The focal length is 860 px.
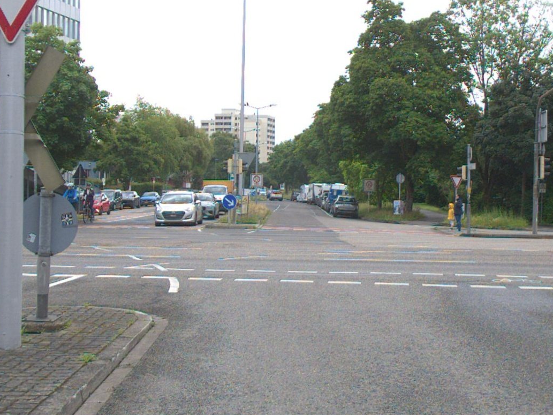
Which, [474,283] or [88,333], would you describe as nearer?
[88,333]

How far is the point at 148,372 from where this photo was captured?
6.96m

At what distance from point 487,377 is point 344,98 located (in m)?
51.3

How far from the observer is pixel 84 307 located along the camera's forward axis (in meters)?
10.0

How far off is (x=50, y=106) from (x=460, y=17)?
29.4 m

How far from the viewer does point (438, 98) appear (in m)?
56.5

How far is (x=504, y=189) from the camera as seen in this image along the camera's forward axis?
56.7 meters

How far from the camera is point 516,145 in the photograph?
5194cm

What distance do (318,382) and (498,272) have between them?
8.95 m

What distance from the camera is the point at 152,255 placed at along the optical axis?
18702mm

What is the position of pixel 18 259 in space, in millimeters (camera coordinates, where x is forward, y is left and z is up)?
(16776, 4930, -956)

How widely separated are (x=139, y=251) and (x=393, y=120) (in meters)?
37.2

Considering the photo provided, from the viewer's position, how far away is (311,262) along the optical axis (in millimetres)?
17130

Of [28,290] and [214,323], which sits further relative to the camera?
[28,290]

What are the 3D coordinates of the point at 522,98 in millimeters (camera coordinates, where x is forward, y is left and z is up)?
(51065, -14696, 6176)

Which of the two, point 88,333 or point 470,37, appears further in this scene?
point 470,37

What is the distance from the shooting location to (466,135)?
2205 inches

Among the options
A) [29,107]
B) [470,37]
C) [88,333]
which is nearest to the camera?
[88,333]

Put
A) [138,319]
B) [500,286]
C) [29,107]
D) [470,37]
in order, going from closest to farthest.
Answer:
1. [138,319]
2. [500,286]
3. [29,107]
4. [470,37]

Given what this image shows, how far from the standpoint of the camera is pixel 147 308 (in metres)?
10.2

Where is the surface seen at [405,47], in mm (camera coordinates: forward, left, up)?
(56733, -8533, 10102)

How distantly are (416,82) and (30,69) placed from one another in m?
32.8

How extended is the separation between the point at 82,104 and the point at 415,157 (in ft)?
76.4
